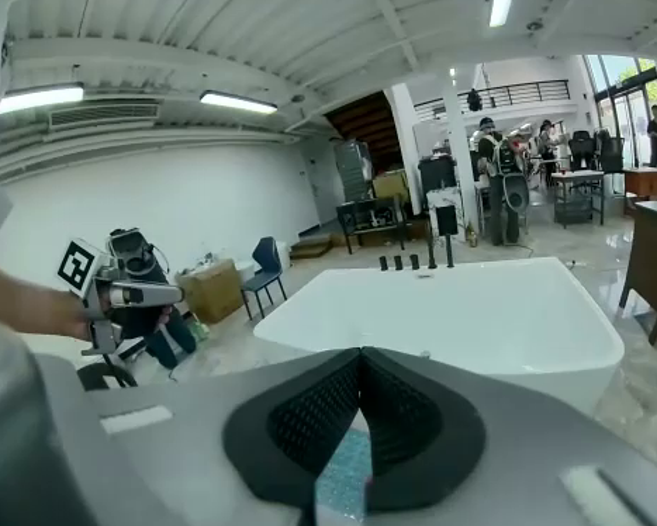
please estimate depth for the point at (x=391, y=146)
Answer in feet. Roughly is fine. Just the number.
14

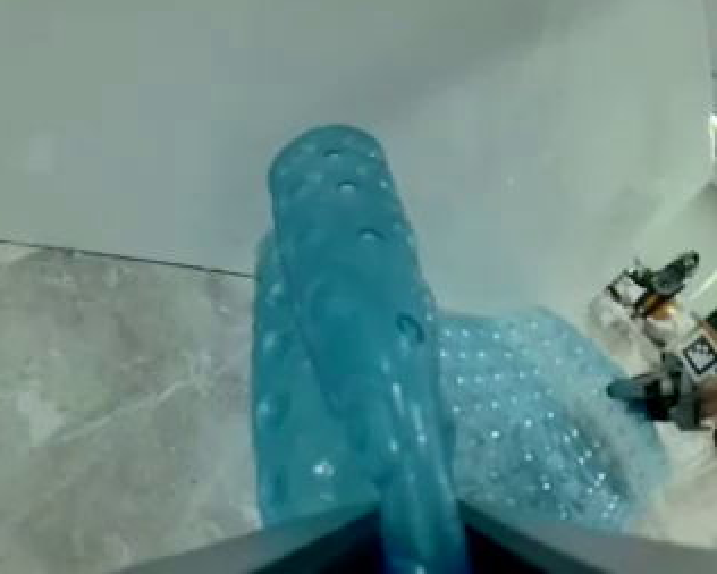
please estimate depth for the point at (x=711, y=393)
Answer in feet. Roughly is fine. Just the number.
1

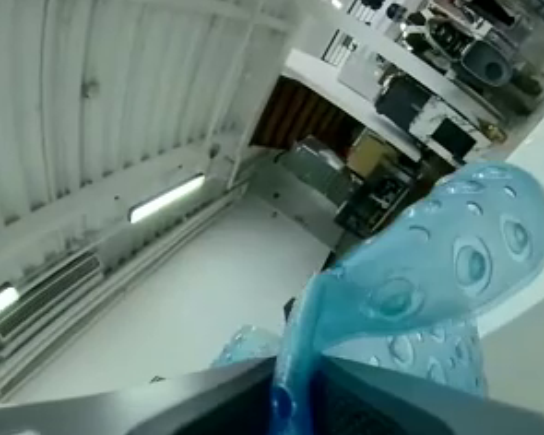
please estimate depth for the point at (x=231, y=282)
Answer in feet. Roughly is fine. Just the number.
14

